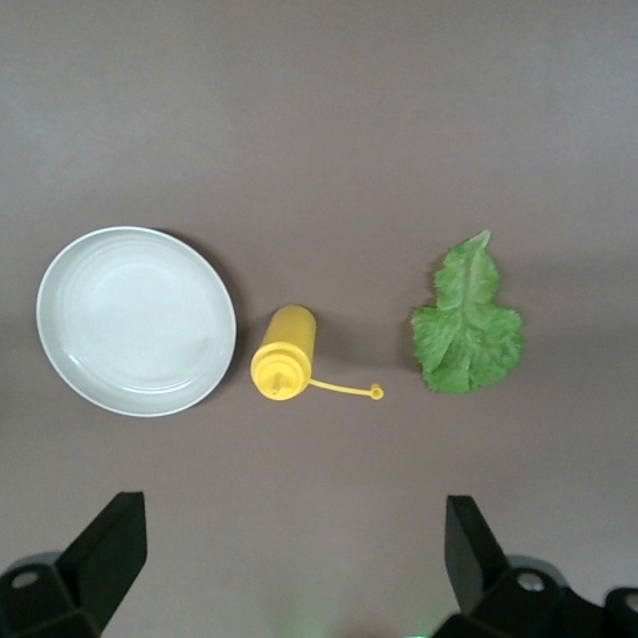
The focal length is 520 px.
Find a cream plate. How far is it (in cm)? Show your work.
Position in the image: (134, 311)
Edges: (37, 322), (234, 322)
Size in pixels = 234 - 37 = 197 px
Physical size ~ 19.7 cm
Depth = focal length * physical size / size in pixels = 520 * 19.7 / 197 = 52.0 cm
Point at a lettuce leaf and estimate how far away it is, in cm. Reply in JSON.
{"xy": [468, 342], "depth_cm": 53.0}
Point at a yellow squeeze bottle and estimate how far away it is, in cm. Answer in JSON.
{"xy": [282, 364], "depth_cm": 39.0}
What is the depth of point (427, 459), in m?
0.582
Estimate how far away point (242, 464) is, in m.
0.584
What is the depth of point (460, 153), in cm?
49.5
